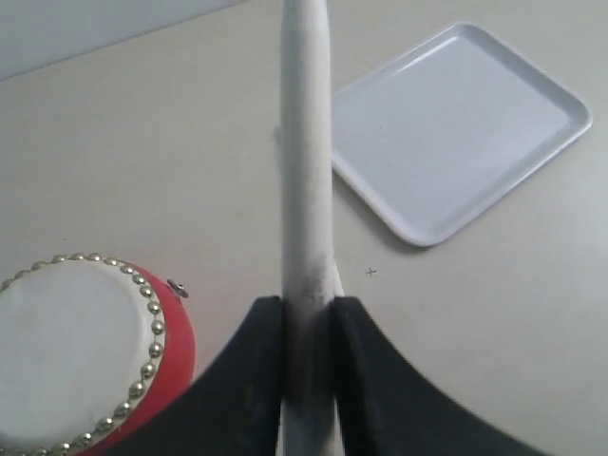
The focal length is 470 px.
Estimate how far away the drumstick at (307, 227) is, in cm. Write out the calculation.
True size ≈ 1.2 cm
Edges: (282, 228), (331, 227)
Size in the image = √((331 − 282)² + (228 − 227)²) = 49 px
Distance = focal length × true size ÷ size in the image = 470 × 1.2 ÷ 49 = 11.5 cm
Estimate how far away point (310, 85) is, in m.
0.112
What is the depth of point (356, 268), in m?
0.414
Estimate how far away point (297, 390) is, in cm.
10.4
